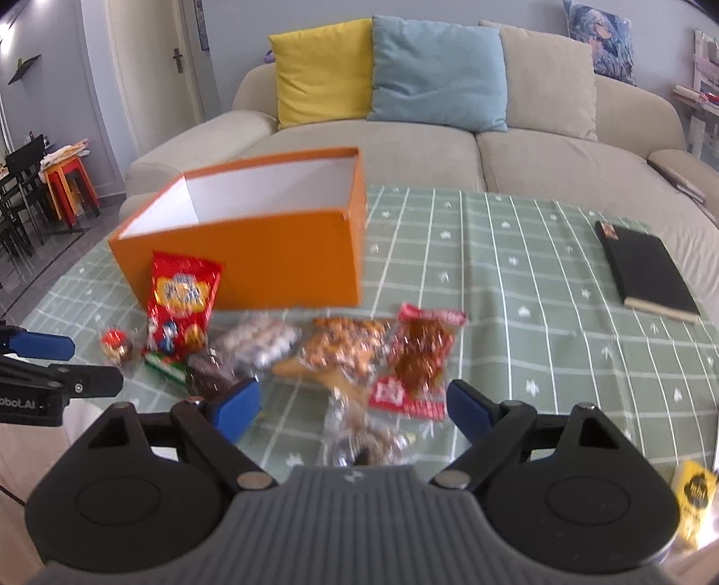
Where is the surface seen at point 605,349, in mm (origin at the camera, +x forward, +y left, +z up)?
(275, -259, -47)

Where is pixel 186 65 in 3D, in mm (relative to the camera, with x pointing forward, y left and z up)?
(2085, 1438, 2049)

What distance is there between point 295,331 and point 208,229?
0.13 meters

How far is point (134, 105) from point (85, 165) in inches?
24.00

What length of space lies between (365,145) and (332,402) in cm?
68.6

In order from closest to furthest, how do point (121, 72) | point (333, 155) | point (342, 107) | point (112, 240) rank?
1. point (112, 240)
2. point (333, 155)
3. point (342, 107)
4. point (121, 72)

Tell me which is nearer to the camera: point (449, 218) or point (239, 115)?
point (449, 218)

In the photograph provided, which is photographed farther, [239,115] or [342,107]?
[239,115]

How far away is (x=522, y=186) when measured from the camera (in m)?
0.57

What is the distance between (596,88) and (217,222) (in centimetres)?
130.5

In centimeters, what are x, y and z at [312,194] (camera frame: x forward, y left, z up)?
(48.4, 6.3, 16.4)

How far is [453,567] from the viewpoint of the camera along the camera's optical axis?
0.04 m

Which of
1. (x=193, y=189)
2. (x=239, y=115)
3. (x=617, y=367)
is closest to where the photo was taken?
(x=617, y=367)

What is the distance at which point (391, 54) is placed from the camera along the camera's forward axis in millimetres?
837

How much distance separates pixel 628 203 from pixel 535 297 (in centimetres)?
45.8

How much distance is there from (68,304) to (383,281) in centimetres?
53.4

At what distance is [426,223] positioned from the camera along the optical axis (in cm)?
47.6

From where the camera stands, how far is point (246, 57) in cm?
122.0

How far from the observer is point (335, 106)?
3.287ft

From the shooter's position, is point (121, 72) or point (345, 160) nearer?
point (345, 160)

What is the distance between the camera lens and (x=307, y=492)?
0.05 metres

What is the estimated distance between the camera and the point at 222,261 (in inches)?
12.71

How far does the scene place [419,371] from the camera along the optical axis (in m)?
0.28
